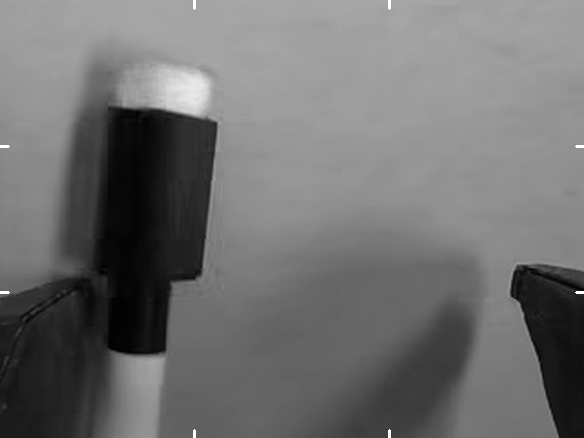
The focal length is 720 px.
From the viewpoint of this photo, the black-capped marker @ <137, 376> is 4.2in away.
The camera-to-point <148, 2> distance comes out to 4.1in.
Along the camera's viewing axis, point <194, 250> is 4.2in out.
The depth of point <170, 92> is 4.1in.
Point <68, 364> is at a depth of 3.6in.
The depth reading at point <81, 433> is 4.4in.
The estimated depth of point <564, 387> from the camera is 3.8in.
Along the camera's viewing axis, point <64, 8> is 4.1in out.
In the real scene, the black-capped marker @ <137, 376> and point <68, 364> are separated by 0.7in, point to point.
